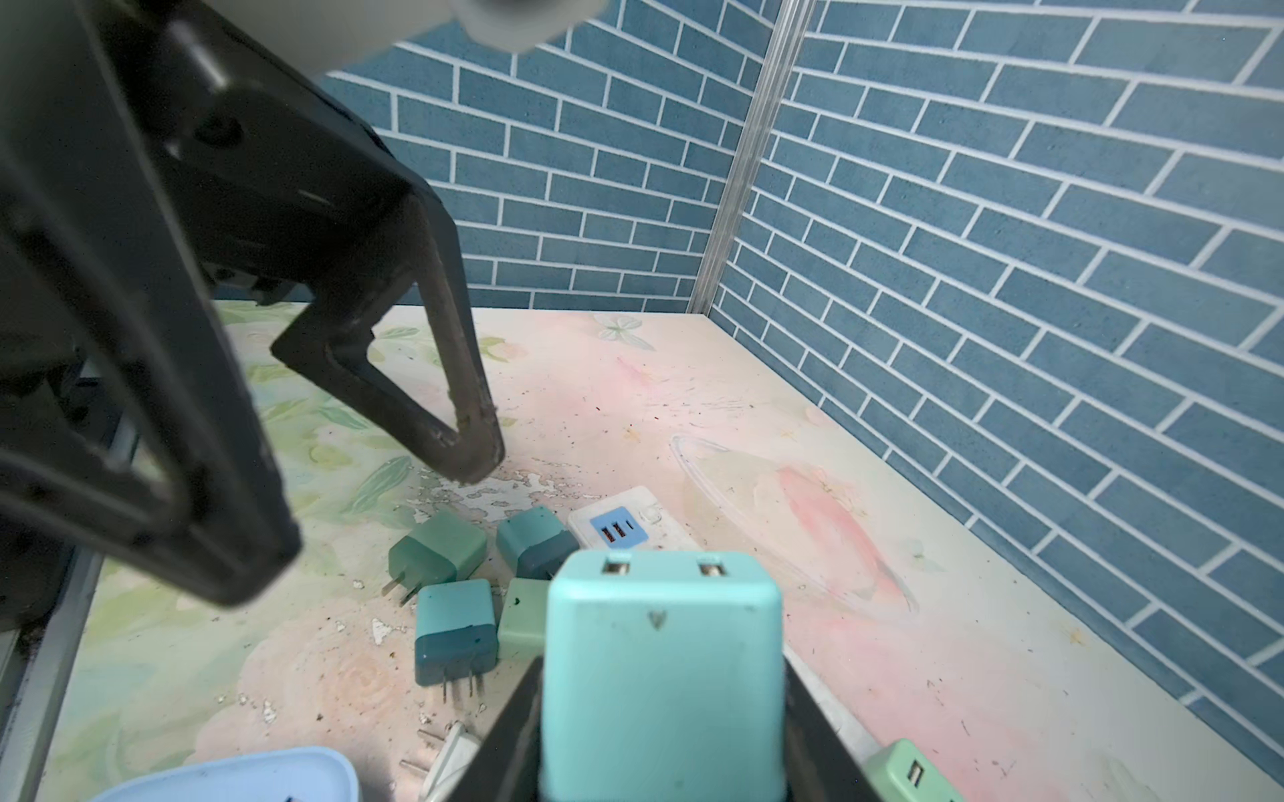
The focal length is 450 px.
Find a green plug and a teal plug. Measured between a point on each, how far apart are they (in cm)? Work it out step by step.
Green plug: pixel (439, 555), depth ≈ 28.4 cm
Teal plug: pixel (662, 720), depth ≈ 7.0 cm
Gap in the image plane ≈ 14.1 cm
Depth gap = 28.4 - 7.0 = 21.4 cm
Total distance = √(gap in the image plane² + depth gap²) = √(14.1² + 21.4²) = 25.6 cm
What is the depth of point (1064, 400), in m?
0.48
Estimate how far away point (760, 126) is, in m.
0.74
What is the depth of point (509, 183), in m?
0.61
